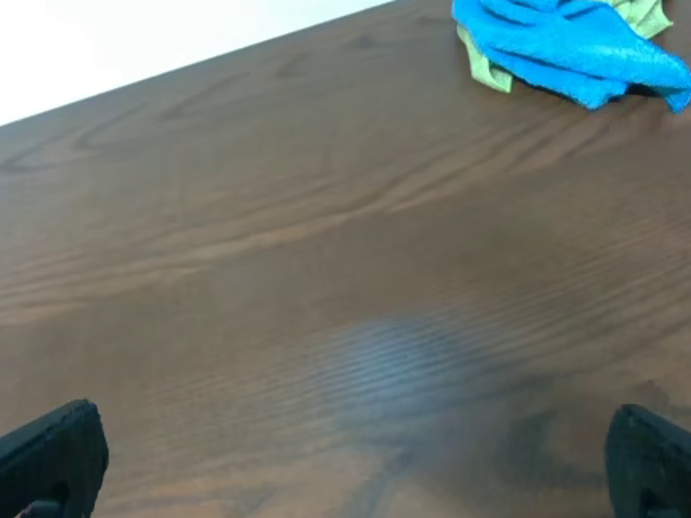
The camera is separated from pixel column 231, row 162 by 19 inches.
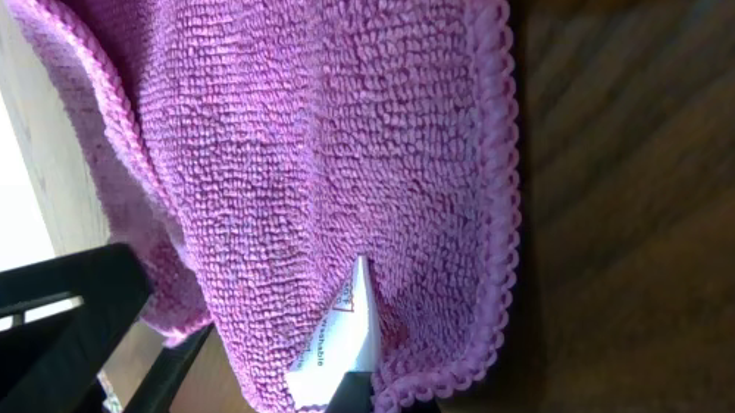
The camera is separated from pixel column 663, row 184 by 2 inches.
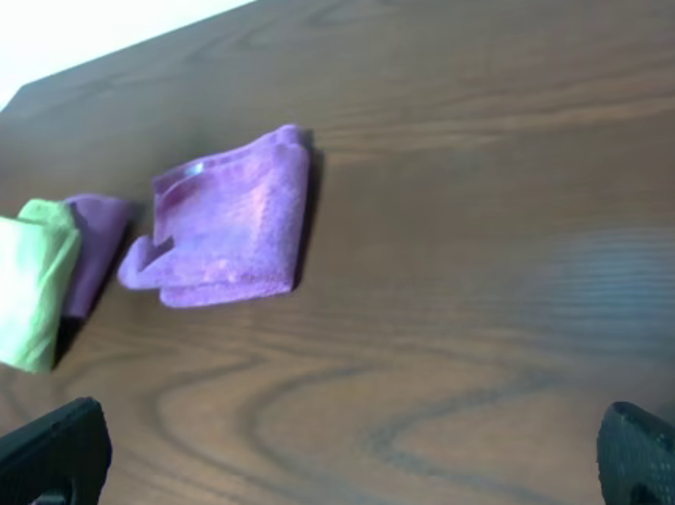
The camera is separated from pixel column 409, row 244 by 14 inches.
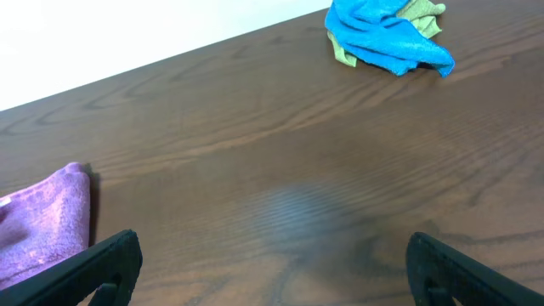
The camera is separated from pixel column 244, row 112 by 18 inches.
